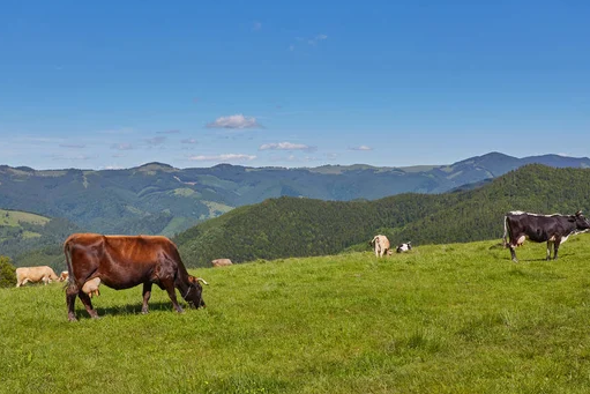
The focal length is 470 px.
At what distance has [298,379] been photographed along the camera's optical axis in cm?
921

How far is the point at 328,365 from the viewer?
10056 mm

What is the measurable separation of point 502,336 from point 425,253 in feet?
64.6

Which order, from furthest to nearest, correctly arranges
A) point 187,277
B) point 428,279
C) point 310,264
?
1. point 310,264
2. point 428,279
3. point 187,277

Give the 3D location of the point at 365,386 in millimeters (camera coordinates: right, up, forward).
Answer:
(1271, -3420, 8359)

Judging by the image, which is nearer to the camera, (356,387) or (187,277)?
(356,387)

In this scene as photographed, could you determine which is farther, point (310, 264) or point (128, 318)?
point (310, 264)

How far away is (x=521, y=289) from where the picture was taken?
16.9m

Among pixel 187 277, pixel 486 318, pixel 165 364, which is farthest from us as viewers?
pixel 187 277

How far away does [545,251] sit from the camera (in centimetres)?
2704

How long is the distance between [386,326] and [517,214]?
49.8ft

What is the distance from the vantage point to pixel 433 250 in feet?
117

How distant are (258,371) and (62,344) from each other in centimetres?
567

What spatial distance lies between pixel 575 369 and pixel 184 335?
30.5 ft

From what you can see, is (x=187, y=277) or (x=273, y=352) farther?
(x=187, y=277)

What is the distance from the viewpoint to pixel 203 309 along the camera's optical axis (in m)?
15.8

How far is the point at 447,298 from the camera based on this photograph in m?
16.1

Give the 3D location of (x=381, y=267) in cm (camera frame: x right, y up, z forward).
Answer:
(442, -361, 2380)

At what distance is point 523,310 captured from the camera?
13480 mm

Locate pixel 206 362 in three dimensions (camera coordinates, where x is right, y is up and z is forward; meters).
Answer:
(-2.02, -3.75, 10.52)

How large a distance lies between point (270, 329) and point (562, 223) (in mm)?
18831

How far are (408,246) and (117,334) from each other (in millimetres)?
30127

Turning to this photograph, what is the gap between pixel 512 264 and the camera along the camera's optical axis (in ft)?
71.6
